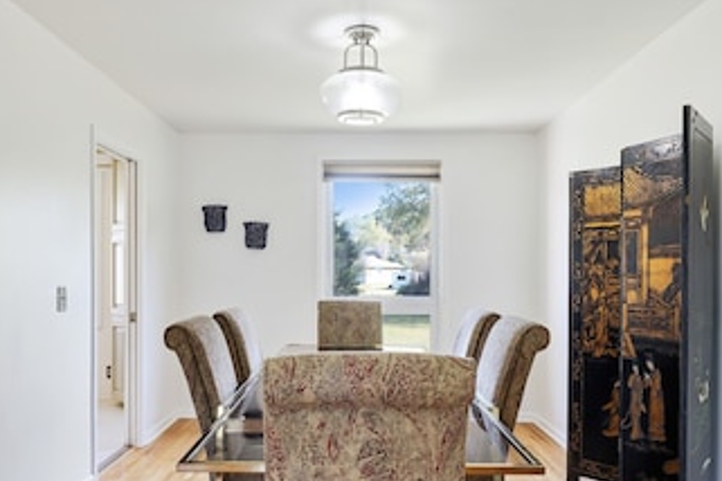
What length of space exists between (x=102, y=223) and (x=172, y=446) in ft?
8.27

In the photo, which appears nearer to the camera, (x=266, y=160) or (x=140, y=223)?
(x=140, y=223)

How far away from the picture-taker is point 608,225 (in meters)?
3.29

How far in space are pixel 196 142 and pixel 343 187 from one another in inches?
49.6

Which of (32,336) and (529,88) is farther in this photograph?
(529,88)

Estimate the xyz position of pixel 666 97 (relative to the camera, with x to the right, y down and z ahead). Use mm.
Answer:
(1448, -664, 3185)

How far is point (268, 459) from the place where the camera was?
53.1 inches

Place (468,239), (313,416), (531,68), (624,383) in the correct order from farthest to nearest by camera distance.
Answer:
(468,239), (531,68), (624,383), (313,416)

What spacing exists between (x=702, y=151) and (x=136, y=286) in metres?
3.51

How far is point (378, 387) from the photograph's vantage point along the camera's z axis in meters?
1.30

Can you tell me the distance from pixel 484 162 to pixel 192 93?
7.94 ft

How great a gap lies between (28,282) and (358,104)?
1701 mm

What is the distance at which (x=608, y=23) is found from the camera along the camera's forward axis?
3.10 meters

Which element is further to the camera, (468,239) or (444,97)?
(468,239)

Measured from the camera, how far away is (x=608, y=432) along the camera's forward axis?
3.23 meters

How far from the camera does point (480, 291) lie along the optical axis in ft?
17.2

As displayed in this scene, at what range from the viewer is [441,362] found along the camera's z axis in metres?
1.32

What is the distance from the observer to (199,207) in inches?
207

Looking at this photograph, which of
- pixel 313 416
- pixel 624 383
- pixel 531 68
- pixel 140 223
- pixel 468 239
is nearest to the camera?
pixel 313 416

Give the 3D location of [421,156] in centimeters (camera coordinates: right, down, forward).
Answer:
(48, -67, 533)

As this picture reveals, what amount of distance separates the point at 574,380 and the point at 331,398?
248 cm

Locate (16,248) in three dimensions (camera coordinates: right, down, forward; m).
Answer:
(-1.52, 0.04, 2.76)

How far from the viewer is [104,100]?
12.4 ft
